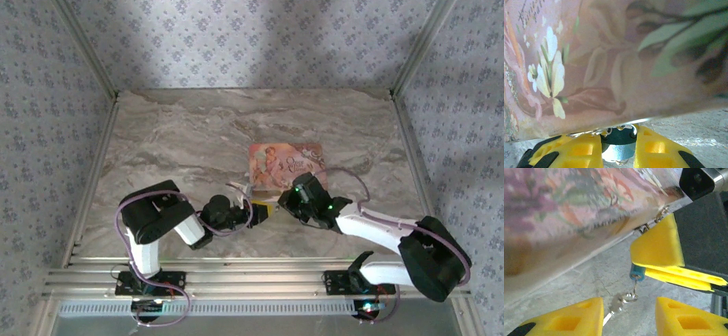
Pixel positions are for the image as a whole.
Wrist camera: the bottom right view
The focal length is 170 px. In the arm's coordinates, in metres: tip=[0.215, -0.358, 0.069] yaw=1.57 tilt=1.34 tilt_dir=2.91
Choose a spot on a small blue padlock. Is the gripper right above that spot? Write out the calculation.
Small blue padlock: at (635, 272)
Going straight down, the gripper lands at: (577, 330)
Error right in the image ~ 0.011 m
Error up in the image ~ 0.030 m
Image right, in the arm's axes = (cos(yaw), sin(yaw)) = (cos(1.57), sin(1.57)) = (0.001, 1.000)
Image up, in the arm's axes = (-sin(yaw), cos(yaw)) = (-1.000, 0.001)
Move = error right * image right + error up * image up = 0.011 * (0.001, 1.000) + 0.030 * (-1.000, 0.001) = (-0.030, 0.011) m
Goal = tip + move = (0.215, -0.358) + (-0.030, 0.011) = (0.185, -0.347) m
Length of the move = sqrt((-0.030)**2 + 0.011**2) = 0.032 m
Lined up (within 0.02 m)? 0.032 >= 0.02, so no
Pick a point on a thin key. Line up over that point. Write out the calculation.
Thin key: at (613, 309)
Going straight down, the gripper lands at: (577, 330)
Error right in the image ~ 0.031 m
Error up in the image ~ 0.024 m
Image right, in the arm's axes = (cos(yaw), sin(yaw)) = (cos(1.57), sin(1.57)) = (0.001, 1.000)
Image up, in the arm's axes = (-sin(yaw), cos(yaw)) = (-1.000, 0.001)
Move = error right * image right + error up * image up = 0.031 * (0.001, 1.000) + 0.024 * (-1.000, 0.001) = (-0.024, 0.031) m
Goal = tip + move = (0.215, -0.358) + (-0.024, 0.031) = (0.191, -0.327) m
Length of the move = sqrt((-0.024)**2 + 0.031**2) = 0.039 m
Lined up to begin with (within 0.02 m)? 0.039 >= 0.02, so no
